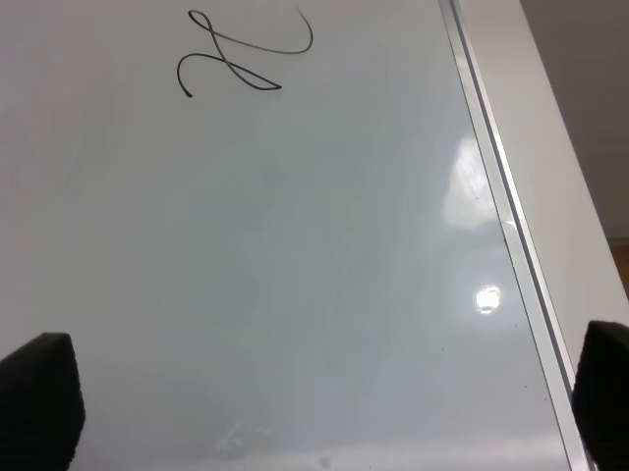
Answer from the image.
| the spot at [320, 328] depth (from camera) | 0.42 metres |
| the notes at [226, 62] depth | 0.59 metres |
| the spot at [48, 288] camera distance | 0.43 metres |
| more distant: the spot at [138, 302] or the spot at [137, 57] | The spot at [137, 57] |
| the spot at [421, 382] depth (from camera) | 0.40 metres |
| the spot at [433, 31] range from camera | 0.63 metres |
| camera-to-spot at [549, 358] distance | 0.41 metres |
